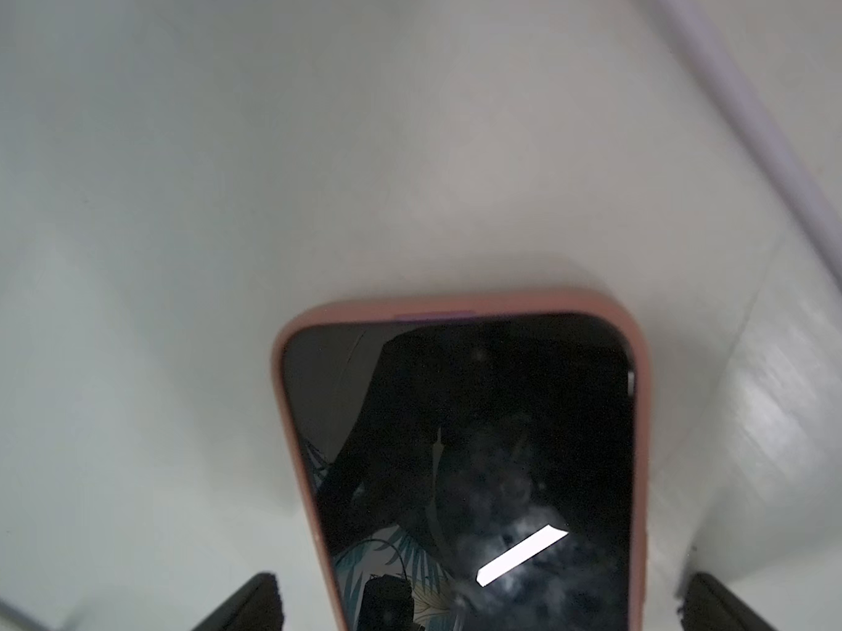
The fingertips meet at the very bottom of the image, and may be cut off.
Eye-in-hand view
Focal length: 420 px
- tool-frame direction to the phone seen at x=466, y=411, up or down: up
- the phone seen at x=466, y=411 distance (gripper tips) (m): 0.042
